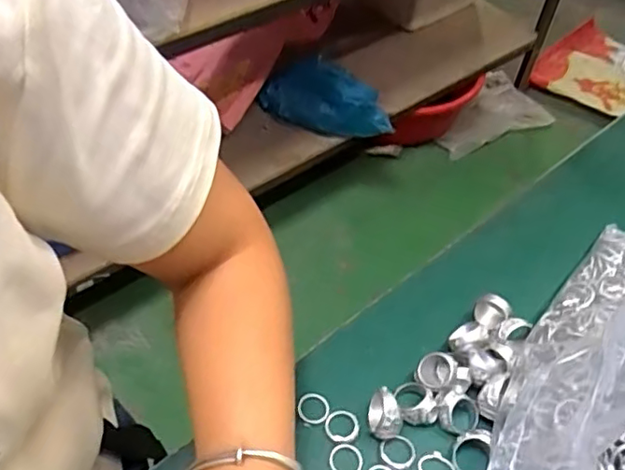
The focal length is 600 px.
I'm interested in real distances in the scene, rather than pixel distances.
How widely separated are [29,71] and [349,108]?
106.0 centimetres

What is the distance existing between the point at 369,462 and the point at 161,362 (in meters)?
0.900

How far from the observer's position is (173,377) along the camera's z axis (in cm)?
117.9

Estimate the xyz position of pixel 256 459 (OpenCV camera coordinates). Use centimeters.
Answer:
(-2.8, 11.3, 29.7)

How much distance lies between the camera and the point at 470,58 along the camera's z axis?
145.5 cm

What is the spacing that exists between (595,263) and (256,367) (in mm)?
272

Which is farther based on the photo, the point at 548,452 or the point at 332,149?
the point at 332,149

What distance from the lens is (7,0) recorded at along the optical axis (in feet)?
0.611

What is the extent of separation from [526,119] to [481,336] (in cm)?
132.6

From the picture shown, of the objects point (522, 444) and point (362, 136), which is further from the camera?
point (362, 136)

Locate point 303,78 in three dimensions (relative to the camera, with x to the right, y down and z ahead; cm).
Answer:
(-2.0, -33.0, 127.3)

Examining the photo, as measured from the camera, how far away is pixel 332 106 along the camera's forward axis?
1.246 meters

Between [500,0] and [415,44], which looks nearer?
[415,44]

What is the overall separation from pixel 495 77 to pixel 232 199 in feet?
4.767

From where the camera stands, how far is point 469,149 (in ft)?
4.907

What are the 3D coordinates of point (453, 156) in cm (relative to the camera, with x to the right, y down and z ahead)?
(35.3, -19.6, 150.9)

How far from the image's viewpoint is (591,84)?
164.3 cm

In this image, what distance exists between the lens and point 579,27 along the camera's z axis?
1755 millimetres

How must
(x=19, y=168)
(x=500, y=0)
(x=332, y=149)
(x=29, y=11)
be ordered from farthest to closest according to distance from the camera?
(x=500, y=0), (x=332, y=149), (x=19, y=168), (x=29, y=11)

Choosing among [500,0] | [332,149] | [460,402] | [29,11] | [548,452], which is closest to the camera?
[29,11]

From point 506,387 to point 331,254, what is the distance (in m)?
0.952

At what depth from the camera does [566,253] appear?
0.469 meters

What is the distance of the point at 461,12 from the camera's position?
1465mm
